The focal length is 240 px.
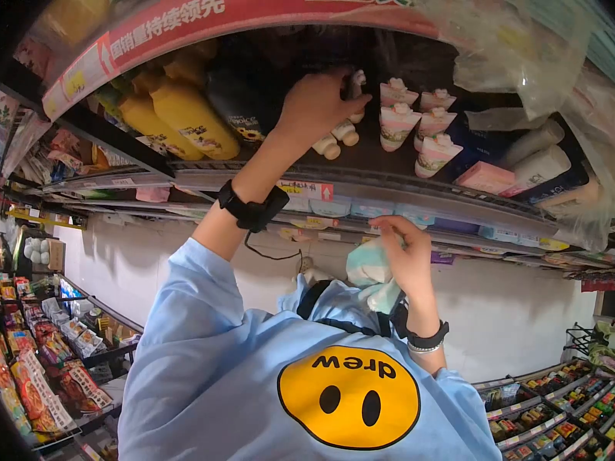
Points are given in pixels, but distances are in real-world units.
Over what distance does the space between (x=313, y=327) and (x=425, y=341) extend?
0.178 m

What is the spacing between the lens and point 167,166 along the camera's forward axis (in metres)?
0.400

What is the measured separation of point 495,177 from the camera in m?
0.240

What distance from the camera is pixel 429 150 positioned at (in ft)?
0.874

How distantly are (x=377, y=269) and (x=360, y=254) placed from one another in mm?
31

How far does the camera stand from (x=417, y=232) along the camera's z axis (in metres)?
0.273

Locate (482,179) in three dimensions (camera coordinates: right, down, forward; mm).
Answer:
(241, -74, 258)

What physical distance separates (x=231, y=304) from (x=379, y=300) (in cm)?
20.4

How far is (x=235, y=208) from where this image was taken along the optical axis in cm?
25.8

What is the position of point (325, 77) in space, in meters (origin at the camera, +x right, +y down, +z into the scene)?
(0.017, -0.171, 0.224)

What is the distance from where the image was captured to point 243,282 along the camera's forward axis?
1.719 metres

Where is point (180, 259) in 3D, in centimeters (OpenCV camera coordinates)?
(-16.0, 3.4, 26.6)

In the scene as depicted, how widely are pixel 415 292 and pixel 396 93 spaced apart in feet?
0.854

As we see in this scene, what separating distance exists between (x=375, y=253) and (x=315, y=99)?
201 millimetres

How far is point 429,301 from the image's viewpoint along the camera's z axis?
27.5 centimetres

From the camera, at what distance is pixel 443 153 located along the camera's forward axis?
0.849 feet

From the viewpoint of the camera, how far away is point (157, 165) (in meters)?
0.392

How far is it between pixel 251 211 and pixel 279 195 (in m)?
0.054
